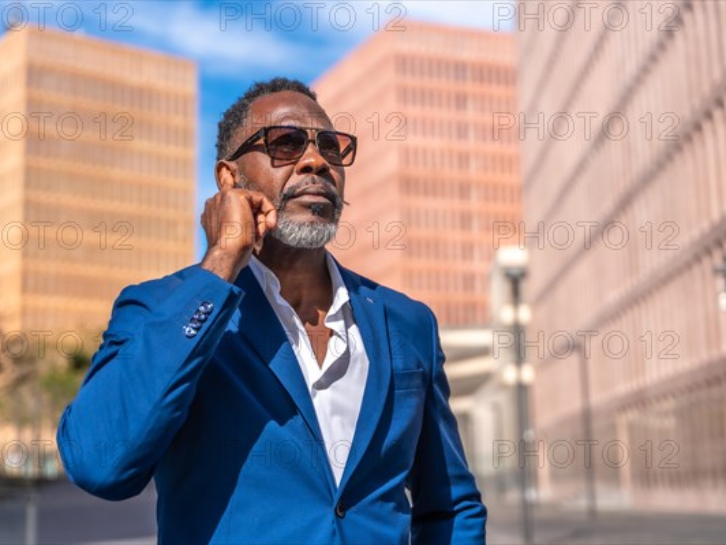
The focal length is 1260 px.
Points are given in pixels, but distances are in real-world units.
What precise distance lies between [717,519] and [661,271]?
16.4m

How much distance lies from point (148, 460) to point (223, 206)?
1.87ft

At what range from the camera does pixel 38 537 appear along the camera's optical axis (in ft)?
77.8

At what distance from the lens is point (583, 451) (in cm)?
6834

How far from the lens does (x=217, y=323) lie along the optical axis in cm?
247

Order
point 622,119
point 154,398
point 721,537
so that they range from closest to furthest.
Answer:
point 154,398
point 721,537
point 622,119

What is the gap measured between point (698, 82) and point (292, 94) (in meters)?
43.8

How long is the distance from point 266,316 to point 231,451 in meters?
0.32

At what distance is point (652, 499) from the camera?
2109 inches

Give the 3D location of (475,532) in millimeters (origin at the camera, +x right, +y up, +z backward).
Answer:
(263, -605, -2932)

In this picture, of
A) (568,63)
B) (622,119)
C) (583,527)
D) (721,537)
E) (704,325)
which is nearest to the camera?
(721,537)

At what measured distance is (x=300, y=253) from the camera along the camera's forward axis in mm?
2913

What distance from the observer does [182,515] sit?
2.61 m

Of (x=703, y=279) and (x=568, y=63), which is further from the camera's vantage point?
(x=568, y=63)

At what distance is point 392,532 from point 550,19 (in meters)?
77.4

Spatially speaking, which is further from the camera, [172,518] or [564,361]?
[564,361]

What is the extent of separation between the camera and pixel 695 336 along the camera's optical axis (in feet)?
151

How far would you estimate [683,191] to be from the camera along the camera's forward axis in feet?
154

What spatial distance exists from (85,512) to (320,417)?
114 feet

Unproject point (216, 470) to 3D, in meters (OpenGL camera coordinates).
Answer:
(-0.30, -0.41, -2.59)

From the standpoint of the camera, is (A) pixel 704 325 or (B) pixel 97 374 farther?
(A) pixel 704 325

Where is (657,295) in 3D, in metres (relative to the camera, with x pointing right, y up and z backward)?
(12.24, -0.97, -52.34)

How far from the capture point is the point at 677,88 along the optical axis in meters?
47.4
